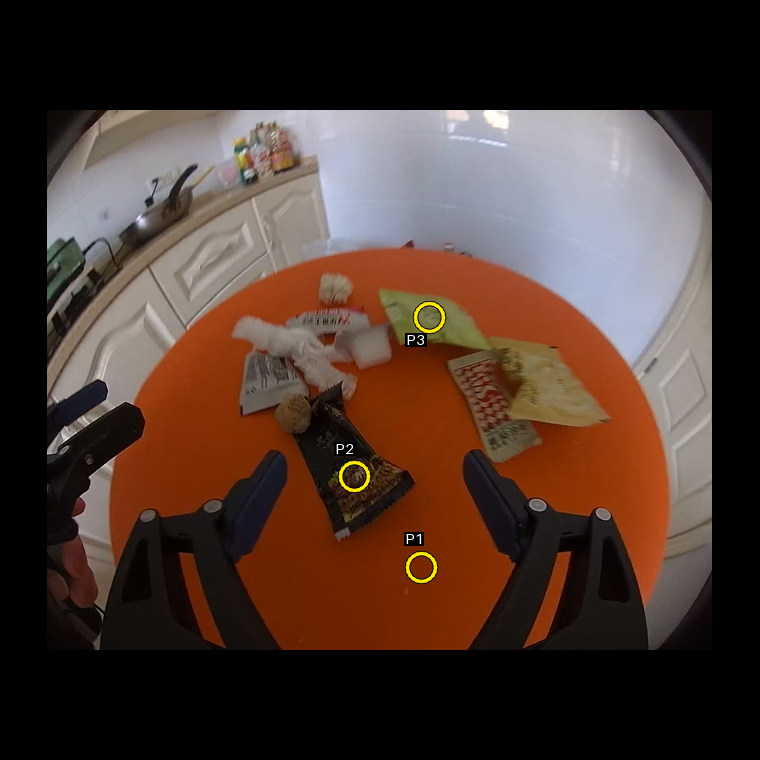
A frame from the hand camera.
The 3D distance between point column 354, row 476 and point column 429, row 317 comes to 5.1 inches.
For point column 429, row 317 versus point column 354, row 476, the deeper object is point column 429, row 317.
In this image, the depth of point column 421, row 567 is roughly 4.7 inches.
